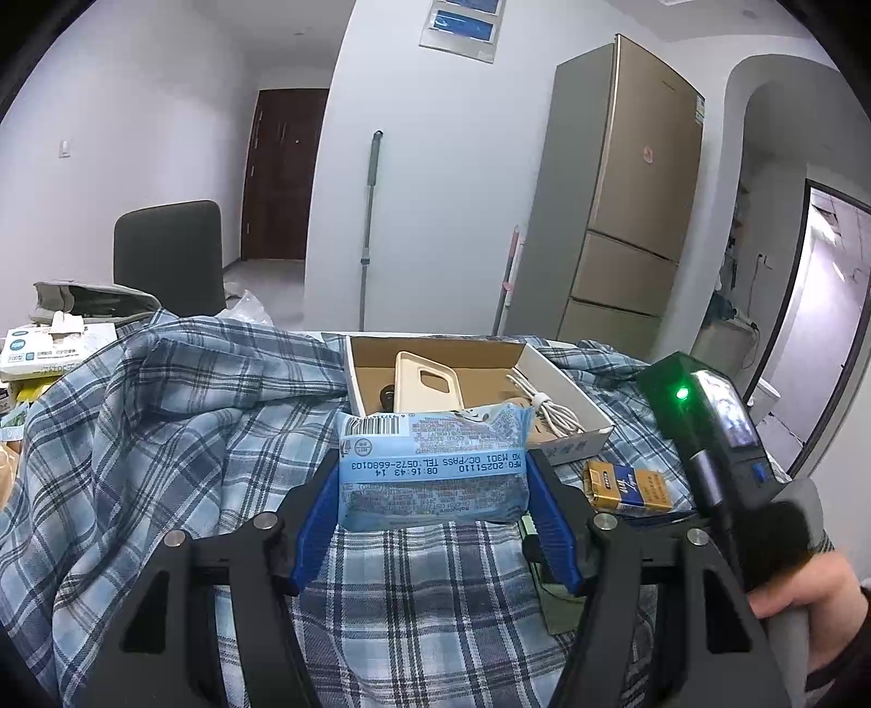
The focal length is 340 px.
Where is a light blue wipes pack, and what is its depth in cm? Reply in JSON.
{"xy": [455, 465], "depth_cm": 10.5}
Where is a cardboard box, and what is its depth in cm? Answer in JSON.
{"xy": [482, 365], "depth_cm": 43.4}
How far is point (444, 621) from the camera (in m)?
0.153
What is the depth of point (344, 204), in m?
1.208
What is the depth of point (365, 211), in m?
1.241
